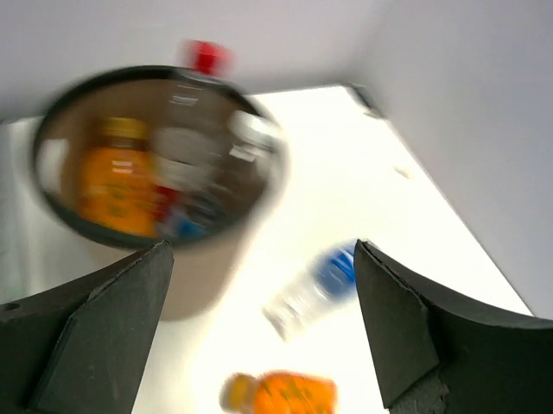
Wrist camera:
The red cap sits 8 inches from the gripper's fingertips.
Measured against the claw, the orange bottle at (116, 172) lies left.
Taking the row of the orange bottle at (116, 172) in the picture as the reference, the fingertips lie below it.
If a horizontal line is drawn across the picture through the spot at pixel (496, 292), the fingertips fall above it.
